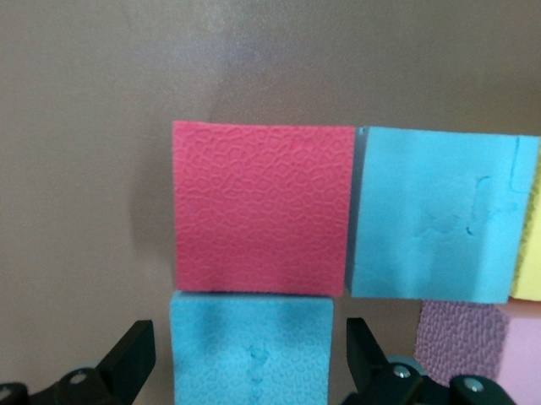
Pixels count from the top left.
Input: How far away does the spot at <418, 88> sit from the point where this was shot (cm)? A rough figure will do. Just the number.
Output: 16
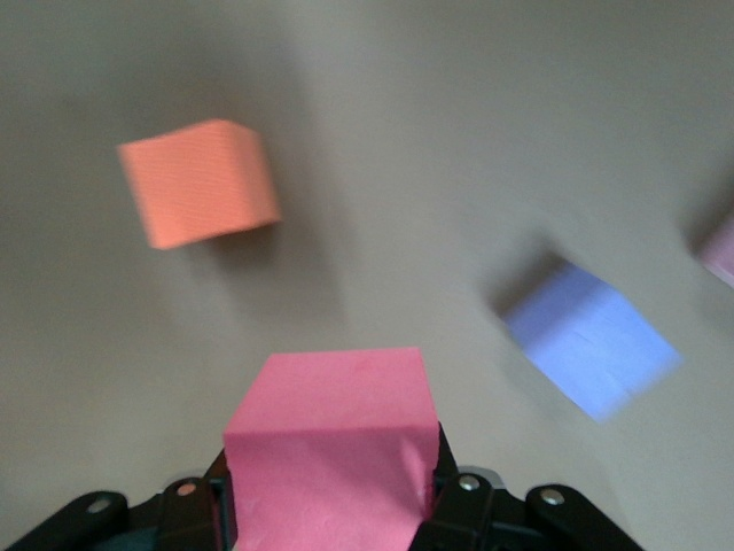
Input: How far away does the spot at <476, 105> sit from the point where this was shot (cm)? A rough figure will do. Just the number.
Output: 28
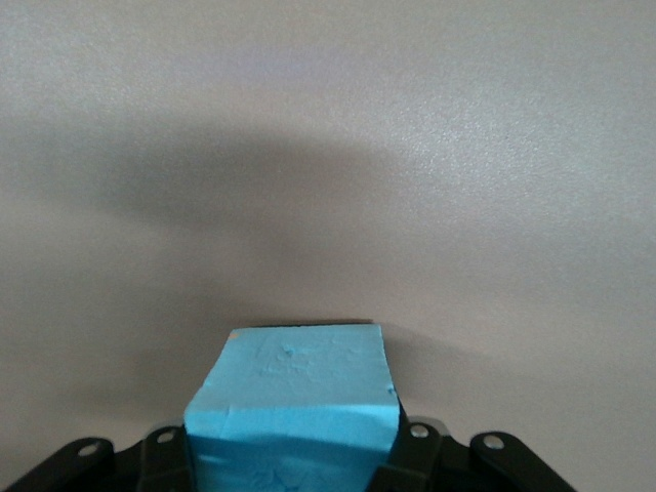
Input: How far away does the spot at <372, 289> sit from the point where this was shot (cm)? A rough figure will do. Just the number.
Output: 16
